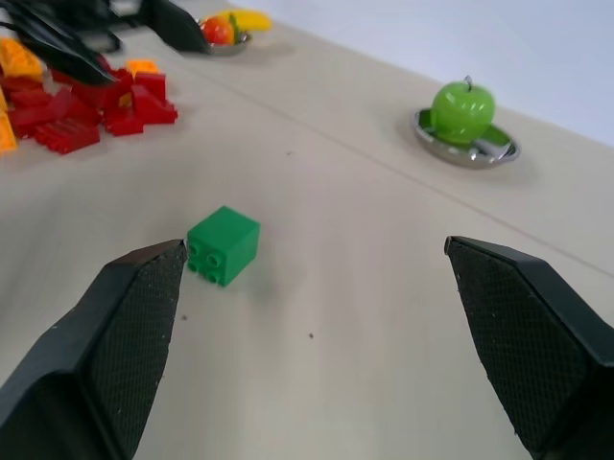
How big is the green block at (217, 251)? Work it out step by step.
Real size ~ 4.8 cm
Opposite edges: (204, 278), (237, 212)
Size in pixels = sqrt((237 - 204)**2 + (278 - 212)**2) = 74 px
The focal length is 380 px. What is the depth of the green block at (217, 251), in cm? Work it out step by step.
Distance = focal length * real size / size in pixels = 380 * 4.8 / 74 = 24.6 cm
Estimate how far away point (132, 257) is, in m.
0.080
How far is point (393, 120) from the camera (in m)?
0.512
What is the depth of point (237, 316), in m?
0.229
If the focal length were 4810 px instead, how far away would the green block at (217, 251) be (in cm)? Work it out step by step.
Distance = focal length * real size / size in pixels = 4810 * 4.8 / 74 = 312.0 cm
